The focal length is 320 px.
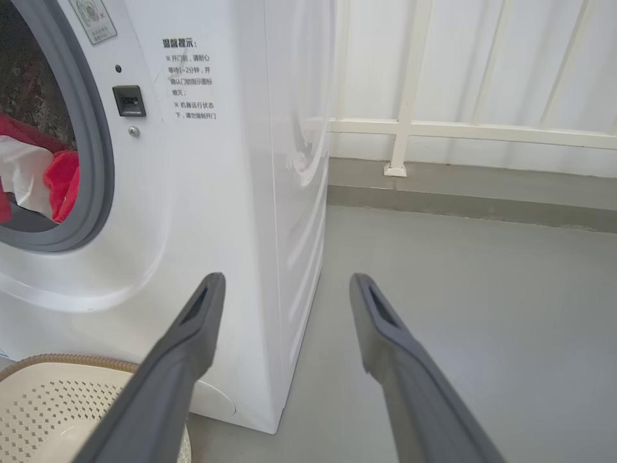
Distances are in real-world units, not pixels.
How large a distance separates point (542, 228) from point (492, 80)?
42.2 cm

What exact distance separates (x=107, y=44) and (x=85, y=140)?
0.260 ft

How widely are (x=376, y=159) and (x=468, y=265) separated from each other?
471mm

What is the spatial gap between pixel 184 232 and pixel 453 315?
565 millimetres

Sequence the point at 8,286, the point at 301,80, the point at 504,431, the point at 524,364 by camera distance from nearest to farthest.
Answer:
the point at 301,80 < the point at 8,286 < the point at 504,431 < the point at 524,364

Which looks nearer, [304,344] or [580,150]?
[304,344]

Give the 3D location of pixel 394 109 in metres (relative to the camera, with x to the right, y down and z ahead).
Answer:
(0.248, -0.355, 0.934)

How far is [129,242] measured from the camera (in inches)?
11.32

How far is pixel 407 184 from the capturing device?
97.4 cm

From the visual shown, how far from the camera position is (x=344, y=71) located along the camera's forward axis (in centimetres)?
89.1

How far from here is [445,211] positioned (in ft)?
3.08

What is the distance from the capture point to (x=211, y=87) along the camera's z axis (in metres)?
0.18

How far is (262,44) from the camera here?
19.3 cm

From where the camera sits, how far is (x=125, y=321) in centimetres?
33.3

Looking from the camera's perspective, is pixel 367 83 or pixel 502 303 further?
pixel 367 83

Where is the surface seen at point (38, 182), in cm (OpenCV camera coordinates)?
(-25.7, -4.6, 26.7)

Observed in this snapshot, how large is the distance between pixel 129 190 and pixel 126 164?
0.02 meters

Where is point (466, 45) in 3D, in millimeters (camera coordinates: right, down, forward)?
(418, -493, 852)

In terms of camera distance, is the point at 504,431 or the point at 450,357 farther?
the point at 450,357

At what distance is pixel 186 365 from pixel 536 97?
3.686 ft

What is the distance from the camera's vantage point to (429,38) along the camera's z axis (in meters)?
0.85

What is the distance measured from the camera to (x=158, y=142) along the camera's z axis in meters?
0.22

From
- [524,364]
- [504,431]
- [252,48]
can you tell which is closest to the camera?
[252,48]
